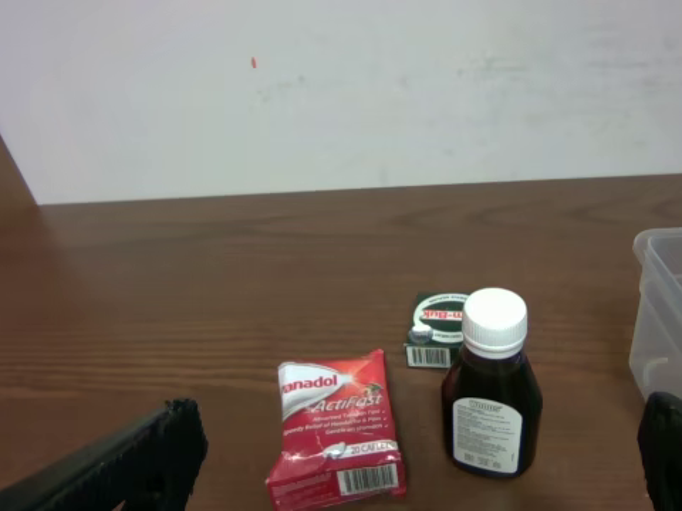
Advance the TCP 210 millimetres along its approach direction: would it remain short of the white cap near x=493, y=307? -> no
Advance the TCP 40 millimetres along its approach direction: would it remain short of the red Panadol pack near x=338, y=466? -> yes
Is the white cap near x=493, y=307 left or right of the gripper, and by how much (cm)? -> Roughly 3.9 centimetres to the right.
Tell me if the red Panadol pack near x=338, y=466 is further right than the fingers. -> no
